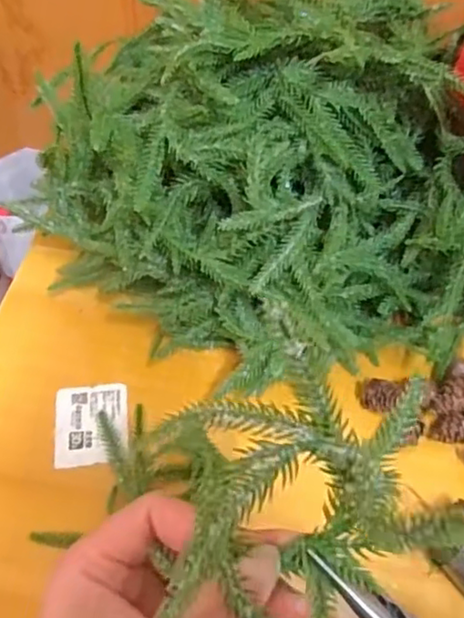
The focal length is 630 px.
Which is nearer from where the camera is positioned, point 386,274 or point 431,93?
point 431,93

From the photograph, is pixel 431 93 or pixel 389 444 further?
pixel 389 444

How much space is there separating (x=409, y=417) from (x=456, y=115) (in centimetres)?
20.7

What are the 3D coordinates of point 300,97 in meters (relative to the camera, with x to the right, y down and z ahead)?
(0.041, -0.128, 0.376)

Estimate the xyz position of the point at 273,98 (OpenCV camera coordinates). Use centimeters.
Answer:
(2.6, -13.2, 38.9)

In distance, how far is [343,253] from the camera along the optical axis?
407 mm

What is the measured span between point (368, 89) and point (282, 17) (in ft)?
0.23

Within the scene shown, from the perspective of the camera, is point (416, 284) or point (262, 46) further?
point (416, 284)

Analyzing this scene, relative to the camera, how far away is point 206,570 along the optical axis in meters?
0.19

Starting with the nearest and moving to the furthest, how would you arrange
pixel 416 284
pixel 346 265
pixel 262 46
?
pixel 262 46
pixel 346 265
pixel 416 284

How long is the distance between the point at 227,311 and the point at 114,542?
0.23 metres

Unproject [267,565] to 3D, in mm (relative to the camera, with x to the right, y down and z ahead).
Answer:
(12, 82, 207)

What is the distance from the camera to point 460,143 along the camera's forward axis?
393 mm

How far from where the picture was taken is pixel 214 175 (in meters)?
0.40

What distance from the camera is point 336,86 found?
0.37 meters

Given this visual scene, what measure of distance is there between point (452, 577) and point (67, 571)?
0.871 ft

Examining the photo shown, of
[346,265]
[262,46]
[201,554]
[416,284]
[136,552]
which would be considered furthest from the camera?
[416,284]

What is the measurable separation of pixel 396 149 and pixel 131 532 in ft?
0.94

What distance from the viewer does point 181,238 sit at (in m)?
0.42

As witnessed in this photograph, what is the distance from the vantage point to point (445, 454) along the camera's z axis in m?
0.44

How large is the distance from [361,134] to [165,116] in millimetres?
126

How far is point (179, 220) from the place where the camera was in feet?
1.40

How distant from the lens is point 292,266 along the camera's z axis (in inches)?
14.99
